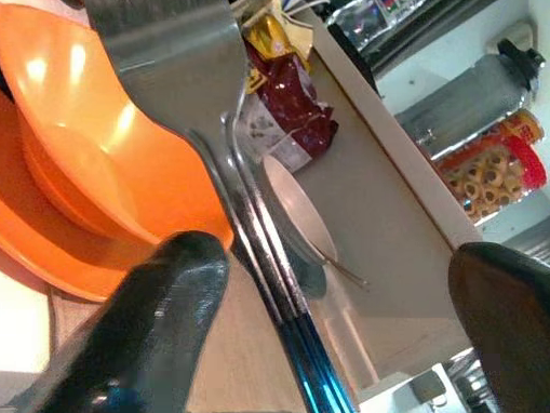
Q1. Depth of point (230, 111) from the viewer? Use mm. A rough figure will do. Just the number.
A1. 102

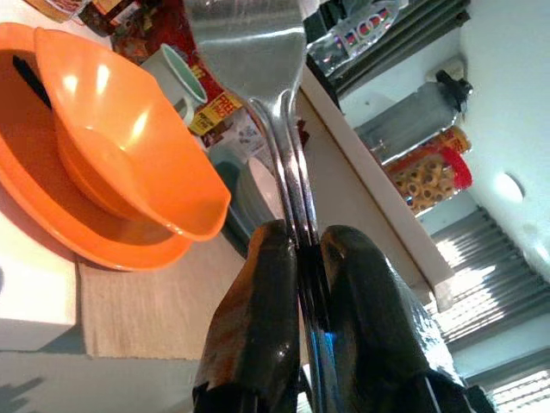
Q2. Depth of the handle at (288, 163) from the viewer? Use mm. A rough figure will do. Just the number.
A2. 101

